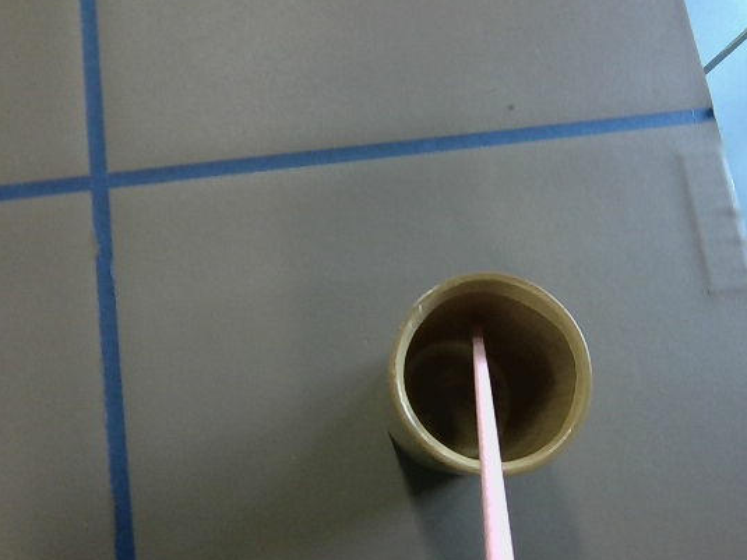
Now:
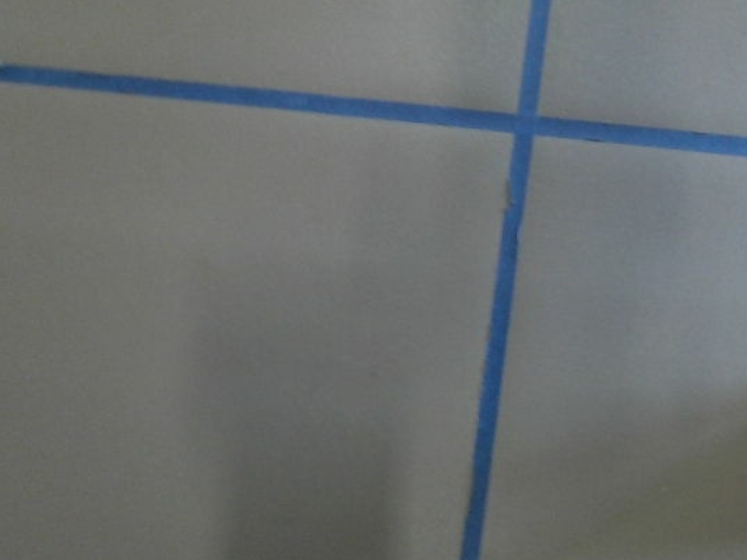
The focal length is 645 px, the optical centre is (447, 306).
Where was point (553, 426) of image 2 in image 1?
[181, 431]
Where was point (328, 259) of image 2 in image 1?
out of view
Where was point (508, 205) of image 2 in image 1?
[98, 251]
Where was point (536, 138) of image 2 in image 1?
[110, 191]
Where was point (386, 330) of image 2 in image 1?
[2, 389]
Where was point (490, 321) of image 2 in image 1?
[102, 354]
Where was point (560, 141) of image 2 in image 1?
[134, 188]
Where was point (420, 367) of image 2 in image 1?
[43, 414]
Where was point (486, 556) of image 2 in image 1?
out of view
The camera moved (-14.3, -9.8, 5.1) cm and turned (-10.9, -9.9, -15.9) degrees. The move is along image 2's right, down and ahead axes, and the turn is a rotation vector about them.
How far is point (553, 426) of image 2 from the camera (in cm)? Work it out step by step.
Match in image 1: (181, 431)
Lens distortion: small
Without the rotation = (181, 431) rotated by (10.9, 9.9, 15.9) degrees = (299, 247)
Disparity in x = 299 - 553 = -254 px
Pixels from centre = 299 - 447 = -148 px
Depth = (focal length * move right - pixels from centre * move ahead) / disparity = (645 * (-14.3) - (-148) * 5.1) / (-254) = (-9223.5 - (-754.8)) / (-254) = -8468.7 / (-254) = 33.3 cm
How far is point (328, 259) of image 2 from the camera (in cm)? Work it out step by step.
Match in image 1: out of view, so can't triangulate
Depth ≈ 33.9 cm
